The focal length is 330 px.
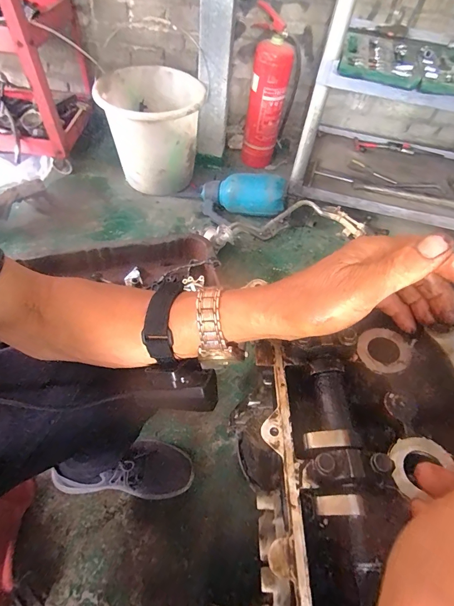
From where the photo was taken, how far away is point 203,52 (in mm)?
987

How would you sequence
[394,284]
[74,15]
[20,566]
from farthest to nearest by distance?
1. [74,15]
2. [20,566]
3. [394,284]

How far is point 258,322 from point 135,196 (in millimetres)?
1047

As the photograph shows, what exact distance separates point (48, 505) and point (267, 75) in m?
1.265

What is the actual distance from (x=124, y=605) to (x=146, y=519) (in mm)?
119

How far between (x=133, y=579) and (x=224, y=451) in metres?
0.256

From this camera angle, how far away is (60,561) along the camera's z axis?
566mm

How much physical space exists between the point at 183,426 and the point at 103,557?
0.257 m

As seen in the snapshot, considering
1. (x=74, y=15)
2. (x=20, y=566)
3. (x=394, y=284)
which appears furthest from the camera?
(x=74, y=15)

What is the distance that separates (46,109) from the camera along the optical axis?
0.963m

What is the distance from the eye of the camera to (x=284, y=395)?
0.823ft

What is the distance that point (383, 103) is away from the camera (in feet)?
3.615

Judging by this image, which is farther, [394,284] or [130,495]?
[130,495]

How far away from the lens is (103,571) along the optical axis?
564mm

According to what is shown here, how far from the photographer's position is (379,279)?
7.57 inches

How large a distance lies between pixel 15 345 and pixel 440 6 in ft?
4.621

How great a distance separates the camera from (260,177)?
3.430ft

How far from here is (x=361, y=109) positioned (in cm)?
113.8

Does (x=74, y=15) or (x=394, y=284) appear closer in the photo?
(x=394, y=284)

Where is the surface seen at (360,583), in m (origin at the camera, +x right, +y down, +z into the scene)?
(0.069, 0.144, 0.169)

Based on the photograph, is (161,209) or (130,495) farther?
(161,209)

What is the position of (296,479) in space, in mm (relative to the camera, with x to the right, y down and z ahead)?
(45, 115, 214)

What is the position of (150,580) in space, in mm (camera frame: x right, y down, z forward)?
(-130, 472, 559)
